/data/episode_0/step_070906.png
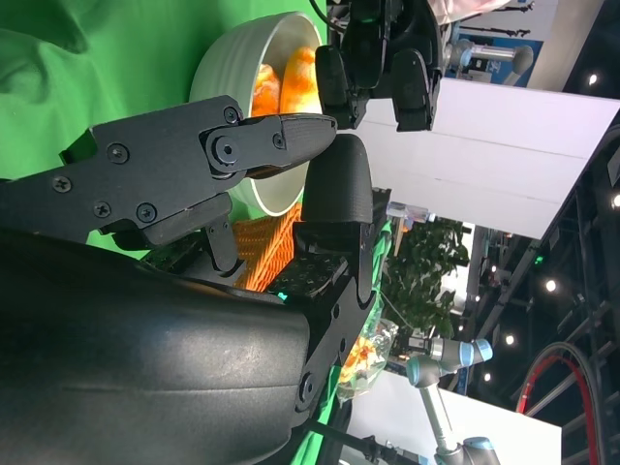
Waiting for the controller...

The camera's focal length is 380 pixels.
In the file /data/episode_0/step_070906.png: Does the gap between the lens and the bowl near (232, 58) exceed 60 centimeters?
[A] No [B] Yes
A
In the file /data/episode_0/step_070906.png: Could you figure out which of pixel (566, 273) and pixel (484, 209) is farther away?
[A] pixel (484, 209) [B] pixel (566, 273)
B
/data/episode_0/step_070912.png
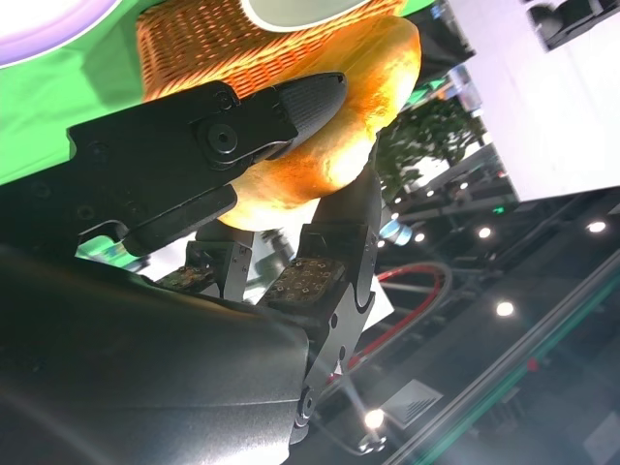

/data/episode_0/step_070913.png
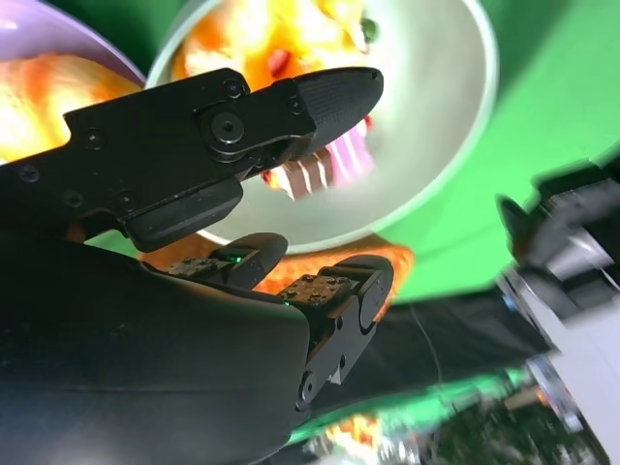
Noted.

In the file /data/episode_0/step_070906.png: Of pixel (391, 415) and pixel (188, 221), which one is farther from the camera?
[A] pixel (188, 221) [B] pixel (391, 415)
B
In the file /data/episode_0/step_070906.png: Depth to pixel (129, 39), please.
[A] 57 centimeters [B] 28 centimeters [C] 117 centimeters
B
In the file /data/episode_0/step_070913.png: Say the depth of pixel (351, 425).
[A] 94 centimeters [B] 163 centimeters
A
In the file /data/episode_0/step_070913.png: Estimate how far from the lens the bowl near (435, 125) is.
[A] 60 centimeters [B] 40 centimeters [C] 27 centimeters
C
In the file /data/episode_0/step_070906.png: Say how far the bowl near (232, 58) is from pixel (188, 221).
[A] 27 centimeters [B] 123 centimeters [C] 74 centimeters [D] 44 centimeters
A
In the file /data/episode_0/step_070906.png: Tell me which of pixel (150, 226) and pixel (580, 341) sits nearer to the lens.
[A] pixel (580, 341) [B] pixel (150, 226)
B
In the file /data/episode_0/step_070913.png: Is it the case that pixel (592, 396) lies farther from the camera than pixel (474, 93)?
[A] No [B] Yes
B
